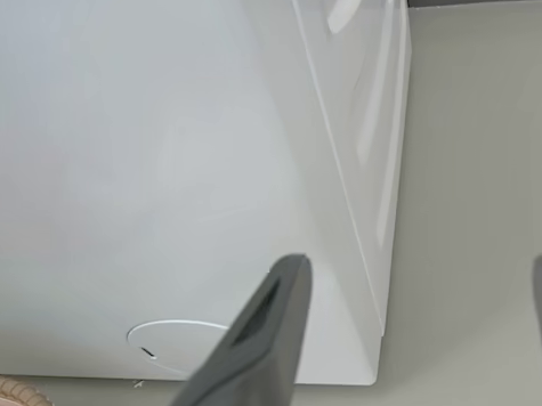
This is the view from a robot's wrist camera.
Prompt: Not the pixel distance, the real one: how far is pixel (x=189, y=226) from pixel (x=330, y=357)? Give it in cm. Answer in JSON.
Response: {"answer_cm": 16}

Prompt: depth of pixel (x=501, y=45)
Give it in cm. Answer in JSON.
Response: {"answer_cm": 72}

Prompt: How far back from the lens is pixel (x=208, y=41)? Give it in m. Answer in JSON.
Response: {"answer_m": 0.21}

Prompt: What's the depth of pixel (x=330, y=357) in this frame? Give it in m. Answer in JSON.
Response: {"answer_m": 0.40}

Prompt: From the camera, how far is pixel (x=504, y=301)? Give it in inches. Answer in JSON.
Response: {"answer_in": 19}

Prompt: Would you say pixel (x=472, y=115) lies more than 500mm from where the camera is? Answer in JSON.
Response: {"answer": true}

